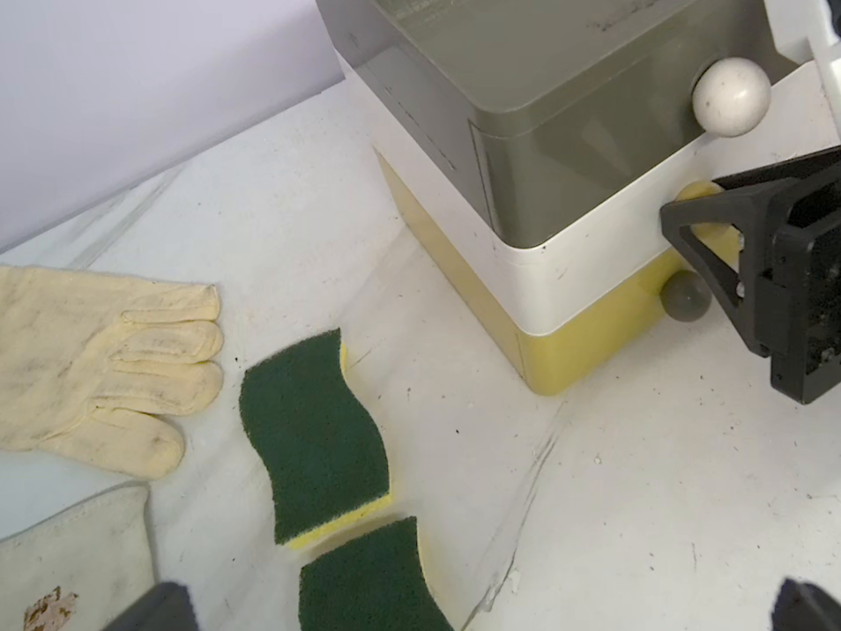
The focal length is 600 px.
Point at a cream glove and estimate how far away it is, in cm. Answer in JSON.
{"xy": [62, 364], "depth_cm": 43.2}
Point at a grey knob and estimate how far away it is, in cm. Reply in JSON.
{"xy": [686, 300], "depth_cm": 34.6}
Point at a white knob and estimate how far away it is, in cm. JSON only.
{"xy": [732, 95], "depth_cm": 23.8}
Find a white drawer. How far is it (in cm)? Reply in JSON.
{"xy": [573, 271], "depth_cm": 28.3}
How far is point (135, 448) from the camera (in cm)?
38.6
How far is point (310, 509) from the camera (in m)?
0.334
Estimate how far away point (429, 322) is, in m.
0.413
